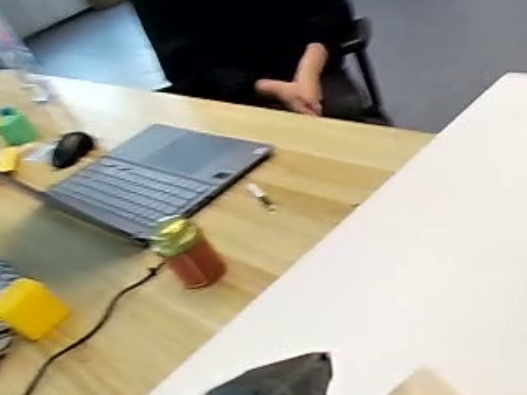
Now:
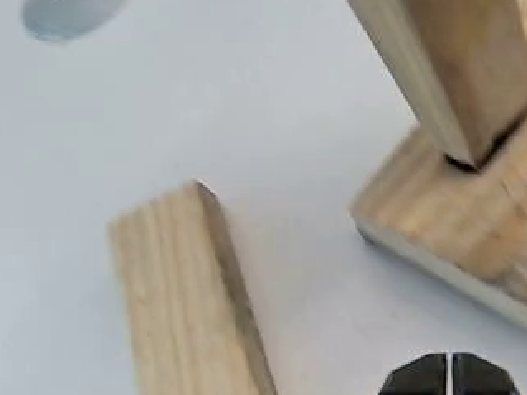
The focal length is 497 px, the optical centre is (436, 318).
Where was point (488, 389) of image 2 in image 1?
on the gripper
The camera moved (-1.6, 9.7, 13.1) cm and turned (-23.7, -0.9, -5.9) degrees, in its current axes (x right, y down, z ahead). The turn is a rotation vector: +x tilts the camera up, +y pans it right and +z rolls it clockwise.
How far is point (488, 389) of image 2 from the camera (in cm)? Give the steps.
Same point in image 1: it moves with the camera, so can't triangulate
Estimated depth ≈ 7.9 cm
